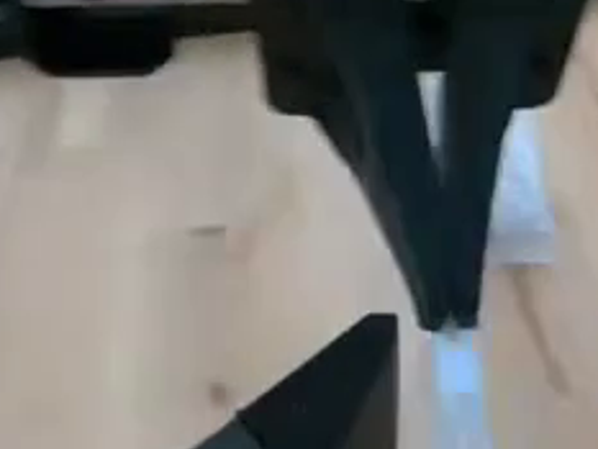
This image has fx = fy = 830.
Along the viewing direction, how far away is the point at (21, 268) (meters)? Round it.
0.42 m.

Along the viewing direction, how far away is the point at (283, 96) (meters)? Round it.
0.19 m.

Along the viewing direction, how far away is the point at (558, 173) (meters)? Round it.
0.42 m.

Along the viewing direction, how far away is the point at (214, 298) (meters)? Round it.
0.39 m.

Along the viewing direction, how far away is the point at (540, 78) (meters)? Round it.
0.19 m.

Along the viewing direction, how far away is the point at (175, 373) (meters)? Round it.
0.36 m.

